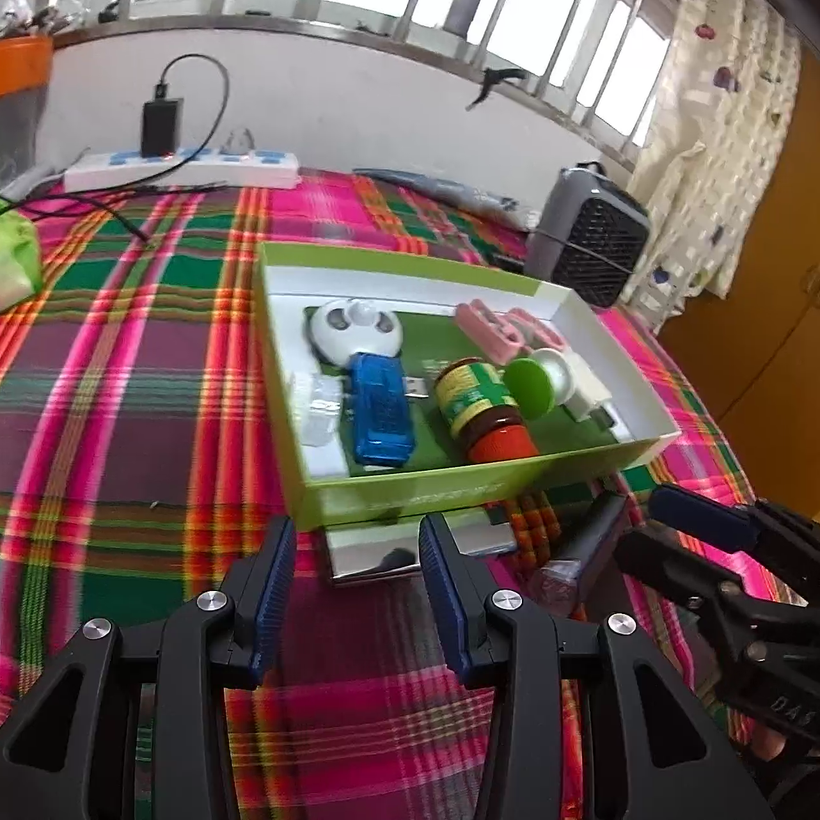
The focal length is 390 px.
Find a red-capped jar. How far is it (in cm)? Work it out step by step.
Location: (481, 405)
Endpoints: (448, 430), (515, 400)
Size in pixels = sqrt((515 - 448)**2 + (430 - 400)**2) = 73 px
True size ~ 3.1 cm
Distance from the camera = focal length * true size / size in pixels = 390 * 3.1 / 73 = 16.6 cm
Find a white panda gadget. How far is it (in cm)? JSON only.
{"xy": [356, 325], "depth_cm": 18.4}
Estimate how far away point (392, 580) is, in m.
0.131
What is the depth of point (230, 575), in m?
0.087
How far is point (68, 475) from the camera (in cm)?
12.1
